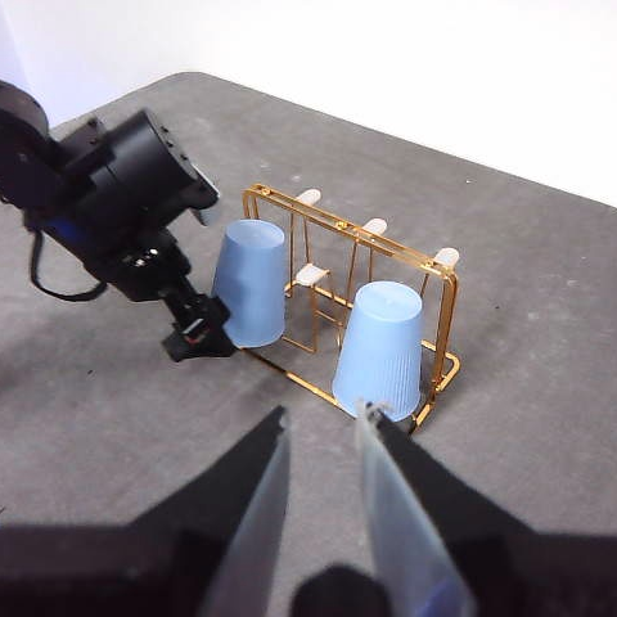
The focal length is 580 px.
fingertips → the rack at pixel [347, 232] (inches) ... 15.4
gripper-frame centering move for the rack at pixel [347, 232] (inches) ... right 0.5 / down 1.9
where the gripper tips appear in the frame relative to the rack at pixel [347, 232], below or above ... below
